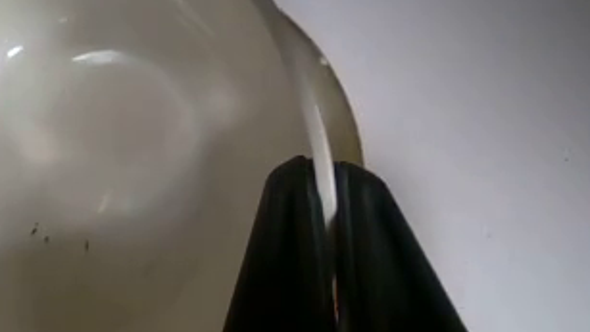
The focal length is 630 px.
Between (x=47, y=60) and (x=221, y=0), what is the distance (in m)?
0.06

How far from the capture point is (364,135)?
187 millimetres

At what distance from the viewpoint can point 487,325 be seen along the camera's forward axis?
0.17 m

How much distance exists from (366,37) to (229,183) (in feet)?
0.21

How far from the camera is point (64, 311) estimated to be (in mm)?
172

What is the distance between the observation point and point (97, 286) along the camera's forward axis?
174 mm

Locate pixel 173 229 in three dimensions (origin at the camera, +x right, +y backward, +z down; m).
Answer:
(-0.034, -0.172, 0.018)

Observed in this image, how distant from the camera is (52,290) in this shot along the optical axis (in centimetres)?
17.3

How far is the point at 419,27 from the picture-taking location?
19.2cm

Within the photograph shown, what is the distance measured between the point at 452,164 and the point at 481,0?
50mm

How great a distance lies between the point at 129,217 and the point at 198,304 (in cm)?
3.2

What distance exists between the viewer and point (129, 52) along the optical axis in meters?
0.17

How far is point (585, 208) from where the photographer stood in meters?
0.17

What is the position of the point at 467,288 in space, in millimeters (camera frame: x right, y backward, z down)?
(46, -170, 33)

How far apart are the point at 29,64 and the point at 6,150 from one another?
0.082 feet

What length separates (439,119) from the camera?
0.18 m

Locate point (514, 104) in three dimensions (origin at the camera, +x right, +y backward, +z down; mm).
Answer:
(62, -180, -17)
